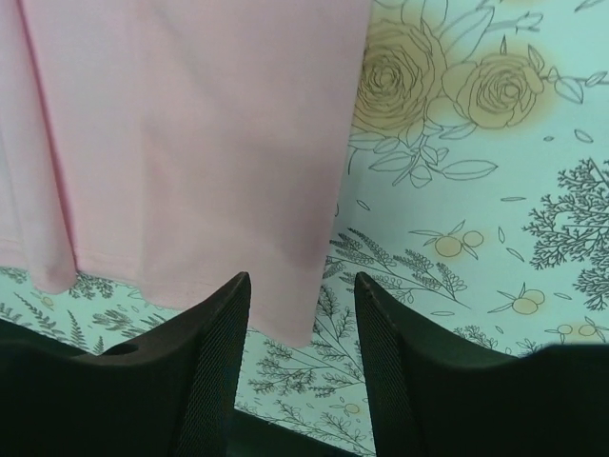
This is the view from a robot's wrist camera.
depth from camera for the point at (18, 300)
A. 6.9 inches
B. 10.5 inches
B
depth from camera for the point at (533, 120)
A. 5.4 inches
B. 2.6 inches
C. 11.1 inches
A
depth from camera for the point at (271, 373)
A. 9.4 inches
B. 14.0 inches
A
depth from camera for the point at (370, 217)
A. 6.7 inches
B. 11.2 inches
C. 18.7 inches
A
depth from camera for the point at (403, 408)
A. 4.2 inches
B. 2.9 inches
B
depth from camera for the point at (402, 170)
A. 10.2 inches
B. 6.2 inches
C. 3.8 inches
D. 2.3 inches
B
